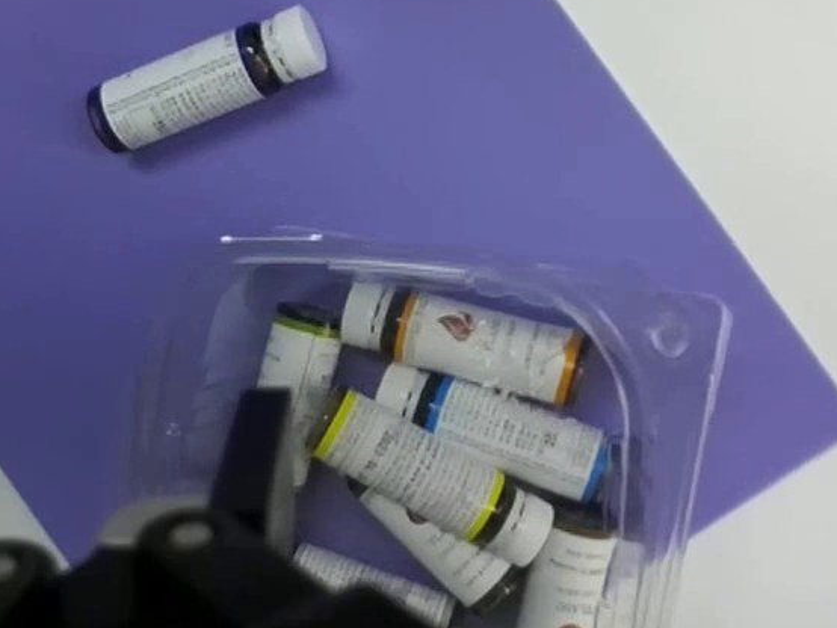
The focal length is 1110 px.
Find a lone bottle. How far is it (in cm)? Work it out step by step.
Pixel: (180, 91)
Edge pixels: (95, 127), (321, 34)
Size in the image = sqrt((321 - 95)**2 + (127 - 34)**2) = 244 px
Physical size ~ 8.0 cm
Depth = focal length * physical size / size in the image = 1110 * 8.0 / 244 = 36.4 cm
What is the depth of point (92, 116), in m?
0.362
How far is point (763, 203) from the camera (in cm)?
34.7
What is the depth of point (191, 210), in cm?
38.4
